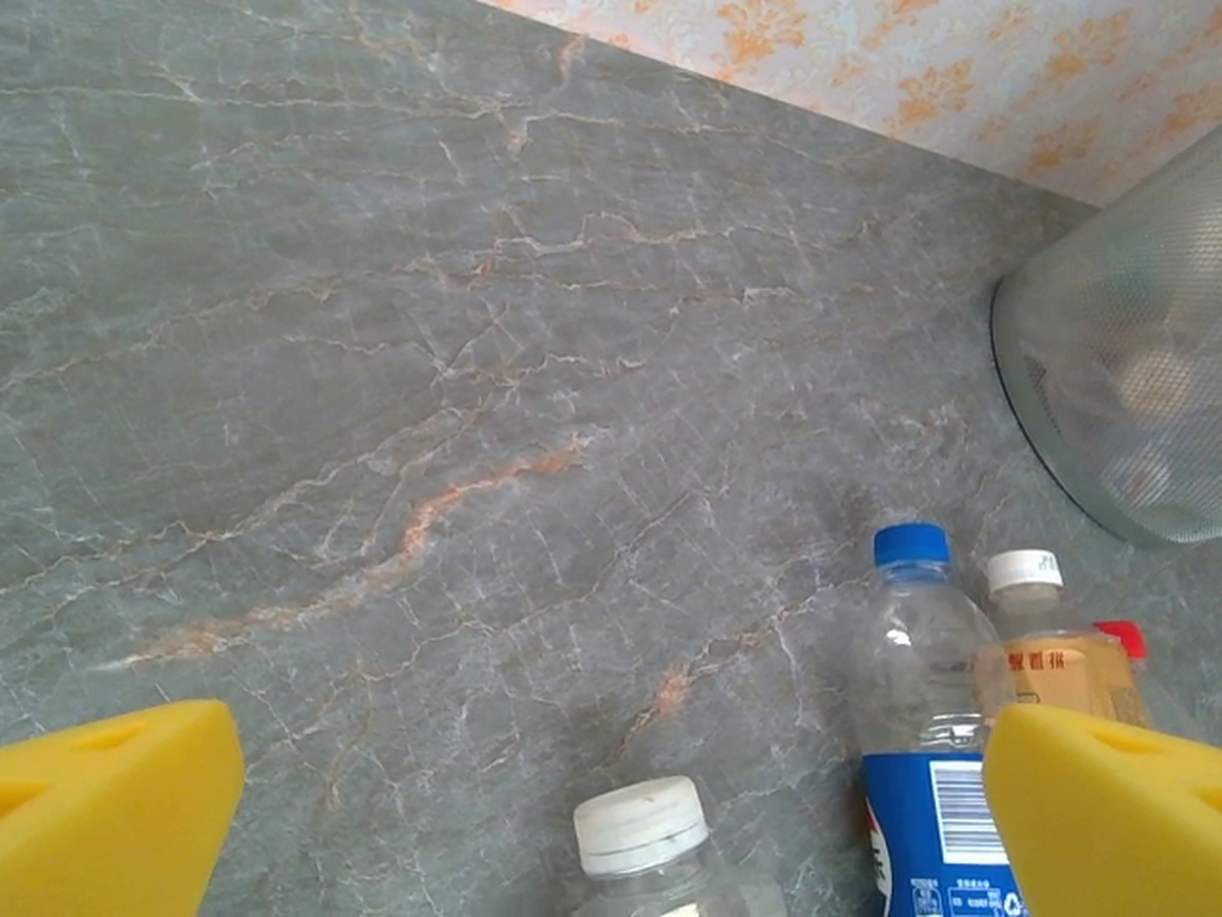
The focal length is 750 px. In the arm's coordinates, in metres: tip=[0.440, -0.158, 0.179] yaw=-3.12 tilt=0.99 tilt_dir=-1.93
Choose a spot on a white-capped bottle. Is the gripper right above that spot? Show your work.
White-capped bottle: pixel (652, 864)
Going straight down, the gripper lands at: (348, 782)
Gap right in the picture ≈ 0.082 m
Gap up in the picture ≈ -0.023 m
Picture right, in the arm's axes = (cos(yaw), sin(yaw)) = (cos(-3.12), sin(-3.12)) = (-1.000, -0.022)
Picture up, in the arm's axes = (-sin(yaw), cos(yaw)) = (0.022, -1.000)
Move = gap right × picture right + gap up × picture up = 0.082 × (-1.000, -0.022) + (-0.023) × (0.022, -1.000) = (-0.083, 0.021) m
New position = tip + move = (0.440, -0.158) + (-0.083, 0.021) = (0.357, -0.137) m
Length of the move = √((-0.083)² + 0.021²) = 0.086 m
Lined up (within 0.02 m)? 0.086 ≥ 0.02, so no
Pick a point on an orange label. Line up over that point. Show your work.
Orange label: pixel (1079, 673)
Going straight down, the gripper lands at: (348, 782)
Gap right in the picture ≈ 0.275 m
Gap up in the picture ≈ 0.041 m
Picture right, in the arm's axes = (cos(yaw), sin(yaw)) = (cos(-3.12), sin(-3.12)) = (-1.000, -0.022)
Picture up, in the arm's axes = (-sin(yaw), cos(yaw)) = (0.022, -1.000)
Move = gap right × picture right + gap up × picture up = 0.275 × (-1.000, -0.022) + 0.041 × (0.022, -1.000) = (-0.274, -0.047) m
New position = tip + move = (0.440, -0.158) + (-0.274, -0.047) = (0.166, -0.205) m
Length of the move = √((-0.274)² + (-0.047)²) = 0.278 m
Already lined up (within 0.02 m)? 0.278 ≥ 0.02, so no
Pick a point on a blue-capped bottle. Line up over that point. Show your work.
Blue-capped bottle: pixel (930, 686)
Going straight down, the gripper lands at: (348, 782)
Gap right in the picture ≈ 0.204 m
Gap up in the picture ≈ 0.035 m
Picture right, in the arm's axes = (cos(yaw), sin(yaw)) = (cos(-3.12), sin(-3.12)) = (-1.000, -0.022)
Picture up, in the arm's axes = (-sin(yaw), cos(yaw)) = (0.022, -1.000)
Move = gap right × picture right + gap up × picture up = 0.204 × (-1.000, -0.022) + 0.035 × (0.022, -1.000) = (-0.203, -0.039) m
New position = tip + move = (0.440, -0.158) + (-0.203, -0.039) = (0.237, -0.197) m
Length of the move = √((-0.203)² + (-0.039)²) = 0.207 m
Already lined up (within 0.02 m)? 0.207 ≥ 0.02, so no
